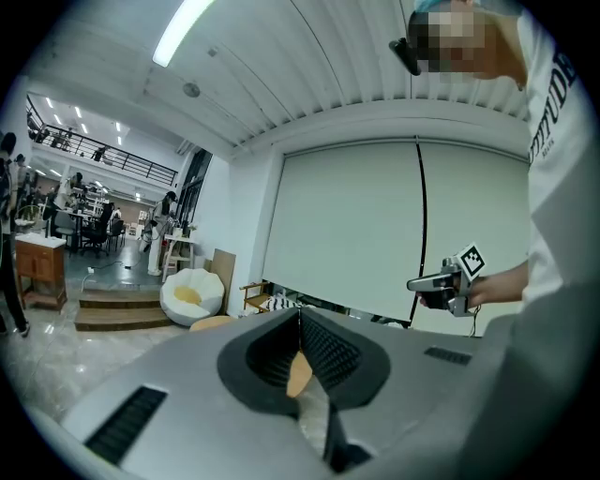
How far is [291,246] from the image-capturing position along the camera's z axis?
5.534ft

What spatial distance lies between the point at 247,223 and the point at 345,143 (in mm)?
1603

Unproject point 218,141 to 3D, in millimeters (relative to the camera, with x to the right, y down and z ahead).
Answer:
(-1436, -1723, 1999)

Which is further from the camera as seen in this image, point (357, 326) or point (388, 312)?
point (388, 312)

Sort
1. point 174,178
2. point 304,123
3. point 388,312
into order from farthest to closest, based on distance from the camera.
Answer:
point 174,178, point 304,123, point 388,312

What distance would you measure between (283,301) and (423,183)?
5.732 ft

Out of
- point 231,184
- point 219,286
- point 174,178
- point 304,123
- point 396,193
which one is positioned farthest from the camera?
point 174,178

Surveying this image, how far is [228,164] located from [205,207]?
3.319ft

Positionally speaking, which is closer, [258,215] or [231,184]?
[258,215]

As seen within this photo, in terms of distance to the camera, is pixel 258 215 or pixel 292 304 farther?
pixel 258 215

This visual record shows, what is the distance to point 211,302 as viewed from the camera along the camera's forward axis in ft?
5.204

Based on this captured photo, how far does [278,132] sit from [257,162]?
0.547m

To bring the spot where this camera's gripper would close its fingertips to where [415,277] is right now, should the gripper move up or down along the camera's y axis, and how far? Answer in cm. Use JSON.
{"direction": "down", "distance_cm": 28.2}

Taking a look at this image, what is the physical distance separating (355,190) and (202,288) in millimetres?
2360

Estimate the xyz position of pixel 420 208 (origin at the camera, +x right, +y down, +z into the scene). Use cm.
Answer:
(109.7, -27.7, 105.6)

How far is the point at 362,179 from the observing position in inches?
53.72

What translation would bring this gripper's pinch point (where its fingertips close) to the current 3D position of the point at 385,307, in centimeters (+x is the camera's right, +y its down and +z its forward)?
(76.8, 57.0, 99.5)

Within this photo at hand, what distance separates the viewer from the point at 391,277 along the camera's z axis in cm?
112.2

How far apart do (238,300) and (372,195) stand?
2050mm

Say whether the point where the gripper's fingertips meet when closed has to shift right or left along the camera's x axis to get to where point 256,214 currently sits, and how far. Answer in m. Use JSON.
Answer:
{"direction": "left", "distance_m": 0.576}

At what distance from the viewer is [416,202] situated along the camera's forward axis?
3.541 ft

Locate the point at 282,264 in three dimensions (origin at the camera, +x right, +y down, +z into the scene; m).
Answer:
(-0.220, 0.321, 1.713)

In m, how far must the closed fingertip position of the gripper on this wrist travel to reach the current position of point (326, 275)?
1.381

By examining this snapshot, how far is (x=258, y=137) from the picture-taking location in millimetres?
1919

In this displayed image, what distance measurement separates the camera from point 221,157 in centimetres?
221.1

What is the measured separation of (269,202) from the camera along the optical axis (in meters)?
1.834

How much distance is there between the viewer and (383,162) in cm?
126.5
